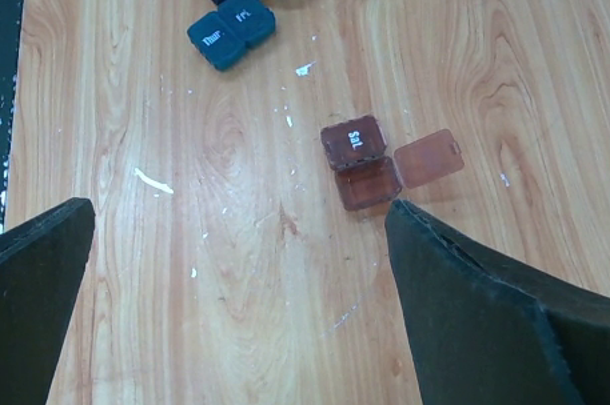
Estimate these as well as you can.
What gripper opening do I need for the teal pill box at 231,29, in mm? A rough figure will do.
=> 39
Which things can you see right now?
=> I can see a teal pill box, a reddish-brown pill box with one lid open, and the two dark fingers of my gripper.
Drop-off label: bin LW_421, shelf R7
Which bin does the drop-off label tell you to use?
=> The label says to use bin LW_421.
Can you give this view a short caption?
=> A robot gripper reaches toward an open reddish-brown pill box on a wooden surface.
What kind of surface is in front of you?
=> It is a light wood-grain surface with some white scuffs and marks on it.
If I'm looking through this camera, how far away is the reddish-brown pill box at 367,164, in mm? A rough figure will do.
=> 341
